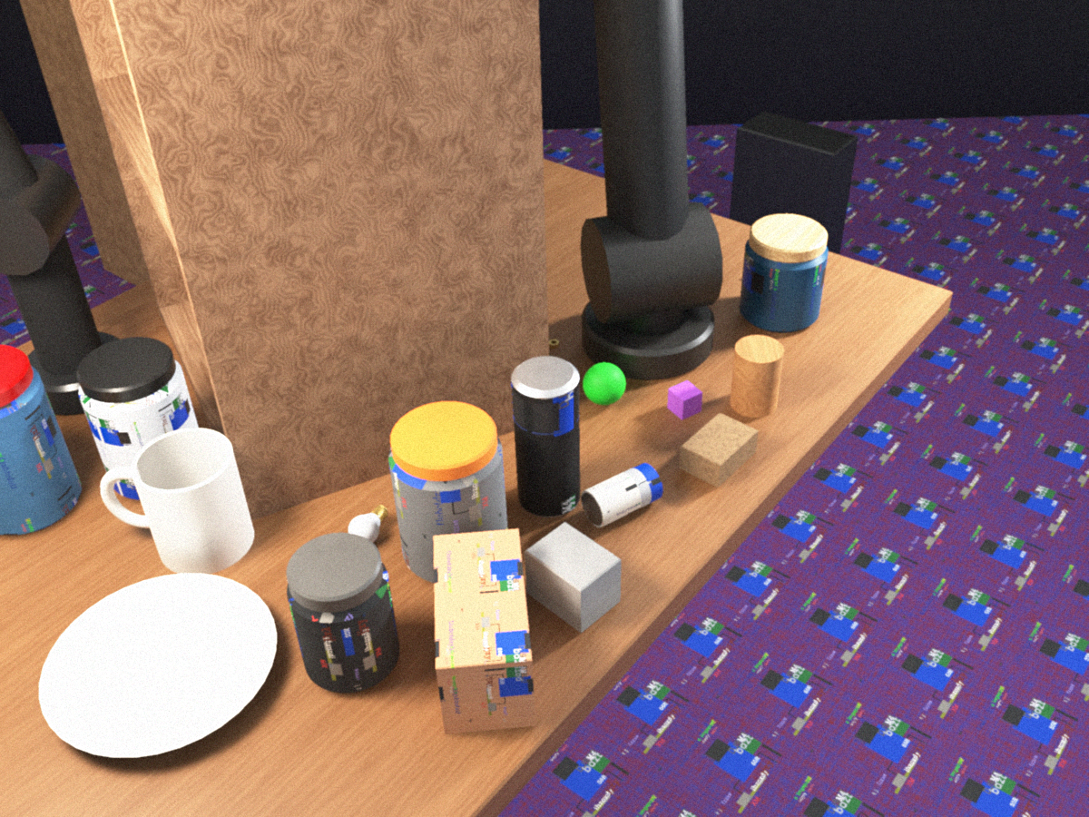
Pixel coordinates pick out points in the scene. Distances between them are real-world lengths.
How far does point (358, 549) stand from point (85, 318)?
0.444 metres

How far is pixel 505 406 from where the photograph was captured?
1002mm

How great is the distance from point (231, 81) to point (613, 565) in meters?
0.428

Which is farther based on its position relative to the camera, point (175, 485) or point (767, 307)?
point (767, 307)

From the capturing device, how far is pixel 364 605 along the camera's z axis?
29.57 inches

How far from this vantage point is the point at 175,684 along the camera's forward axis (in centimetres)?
80.3

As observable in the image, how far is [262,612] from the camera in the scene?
83.6cm

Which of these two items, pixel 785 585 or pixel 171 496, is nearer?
pixel 171 496

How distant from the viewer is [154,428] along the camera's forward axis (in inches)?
36.07

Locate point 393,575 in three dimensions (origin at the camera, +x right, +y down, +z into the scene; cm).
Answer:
(-12.0, 13.3, 88.6)

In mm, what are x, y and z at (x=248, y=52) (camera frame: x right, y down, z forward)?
(-193, -232, 725)

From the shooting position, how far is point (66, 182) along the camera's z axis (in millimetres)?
992

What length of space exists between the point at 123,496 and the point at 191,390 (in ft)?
0.519

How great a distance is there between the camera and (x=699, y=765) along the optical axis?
68.90 inches

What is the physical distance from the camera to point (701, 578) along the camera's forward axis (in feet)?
2.934

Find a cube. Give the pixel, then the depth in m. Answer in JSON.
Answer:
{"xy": [684, 399], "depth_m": 1.018}

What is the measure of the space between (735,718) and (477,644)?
1.188 m

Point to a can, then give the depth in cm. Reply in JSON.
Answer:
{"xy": [546, 436], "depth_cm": 87.3}

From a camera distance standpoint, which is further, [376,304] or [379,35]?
[376,304]
